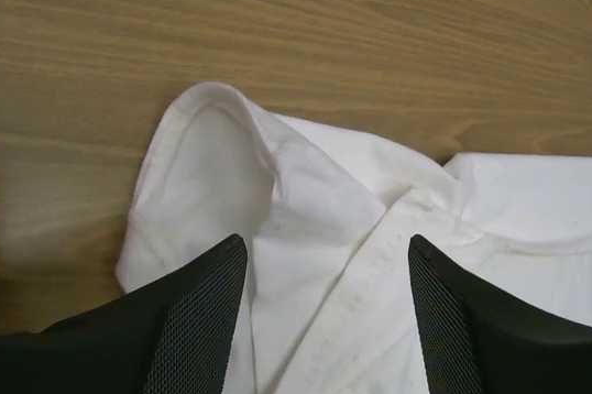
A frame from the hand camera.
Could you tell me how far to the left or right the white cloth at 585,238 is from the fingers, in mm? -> Right by 245 mm
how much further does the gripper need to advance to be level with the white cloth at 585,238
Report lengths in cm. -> 15.3 cm
